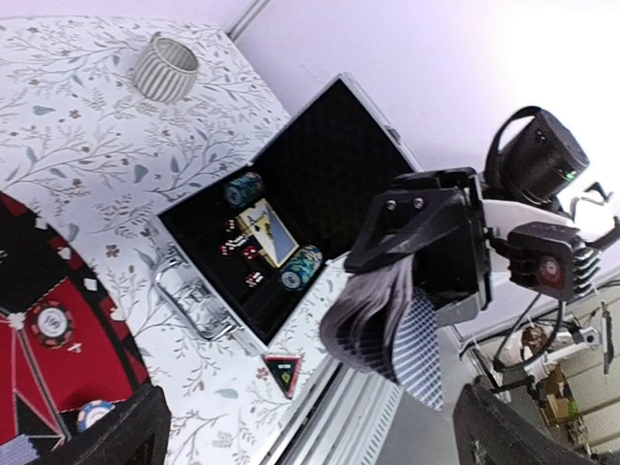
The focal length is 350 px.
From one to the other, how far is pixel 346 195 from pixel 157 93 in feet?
1.052

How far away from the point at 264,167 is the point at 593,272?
1.494 feet

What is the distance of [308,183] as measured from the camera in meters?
0.508

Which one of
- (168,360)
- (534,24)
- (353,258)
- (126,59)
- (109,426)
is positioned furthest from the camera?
(534,24)

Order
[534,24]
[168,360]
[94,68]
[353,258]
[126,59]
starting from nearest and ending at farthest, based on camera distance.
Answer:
[353,258] < [168,360] < [94,68] < [126,59] < [534,24]

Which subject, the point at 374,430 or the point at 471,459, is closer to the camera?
the point at 471,459

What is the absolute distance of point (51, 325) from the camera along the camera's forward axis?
0.799ft

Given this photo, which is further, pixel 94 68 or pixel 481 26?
pixel 481 26

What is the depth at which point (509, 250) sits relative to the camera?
17.9 centimetres

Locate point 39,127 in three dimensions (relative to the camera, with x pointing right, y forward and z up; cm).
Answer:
(-32.7, 32.6, 12.7)

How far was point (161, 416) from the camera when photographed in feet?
0.292

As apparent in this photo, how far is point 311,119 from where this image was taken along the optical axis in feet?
1.487

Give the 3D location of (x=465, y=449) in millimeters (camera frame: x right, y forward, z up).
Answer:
(45, 82, -63)

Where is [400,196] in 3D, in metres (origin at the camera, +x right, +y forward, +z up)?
(0.057, 0.217, 0.023)

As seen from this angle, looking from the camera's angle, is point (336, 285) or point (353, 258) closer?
point (353, 258)

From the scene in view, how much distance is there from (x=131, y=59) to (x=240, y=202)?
0.322 metres

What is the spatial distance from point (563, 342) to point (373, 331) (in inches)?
54.38

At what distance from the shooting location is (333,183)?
48.9 cm

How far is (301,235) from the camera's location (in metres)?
0.542

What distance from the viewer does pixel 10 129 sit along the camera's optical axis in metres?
0.295

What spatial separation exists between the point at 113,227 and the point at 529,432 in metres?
0.404

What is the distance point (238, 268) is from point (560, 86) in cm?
69.6

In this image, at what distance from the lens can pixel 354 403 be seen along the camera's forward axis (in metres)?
0.482
